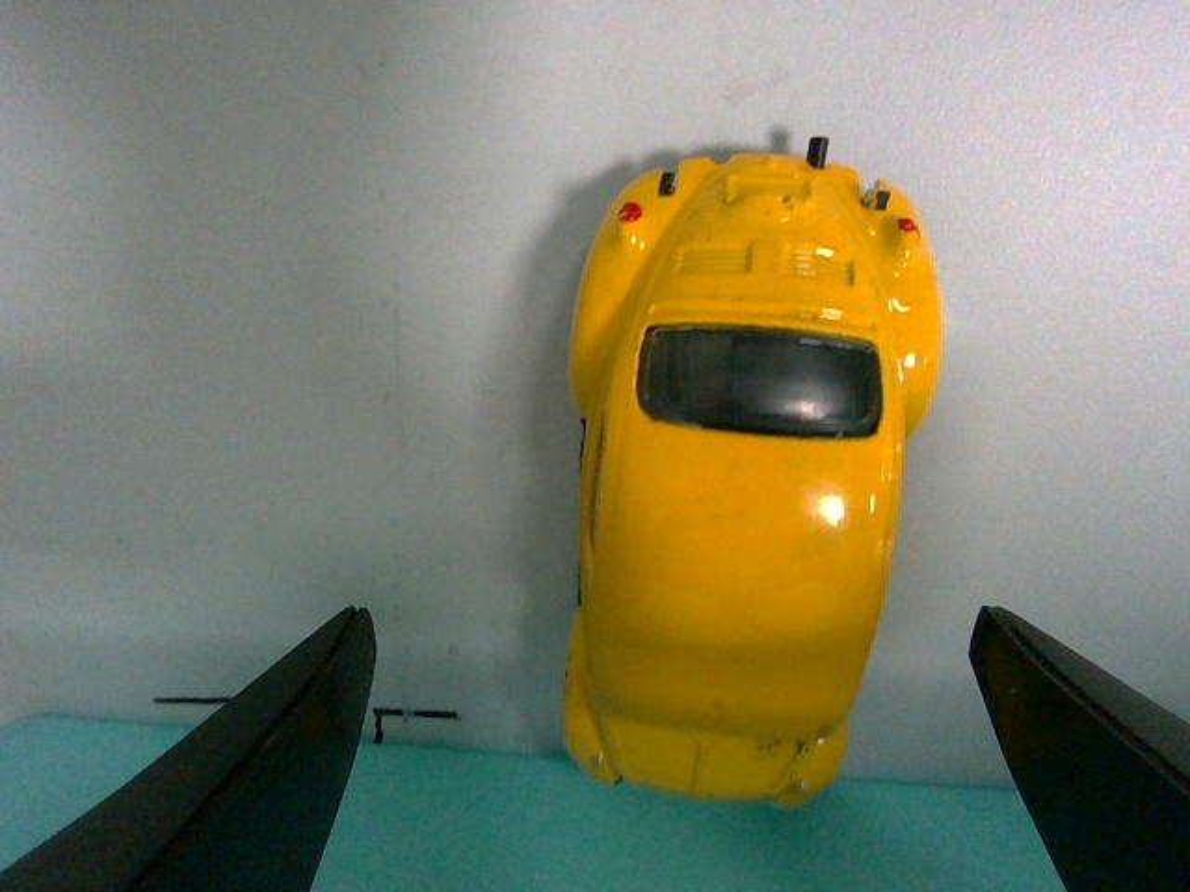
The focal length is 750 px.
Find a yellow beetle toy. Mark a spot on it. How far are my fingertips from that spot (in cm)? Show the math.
Where the fingertips would meet: pixel (659, 613), depth: about 10.2 cm
Yellow beetle toy: pixel (744, 539), depth: about 7.8 cm
Ahead = object depth - fingertip depth = 7.8 - 10.2 = -2.4 cm
Right of the fingertips: about 0.7 cm
Down from the fingertips: about -1.3 cm
Distance = sqrt(ahead^2 + right^2 + down^2) = sqrt((-2.4)^2 + 0.7^2 + (-1.3)^2) = 2.8 cm
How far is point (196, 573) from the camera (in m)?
0.139
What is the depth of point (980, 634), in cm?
9.6
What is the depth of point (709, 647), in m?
0.083
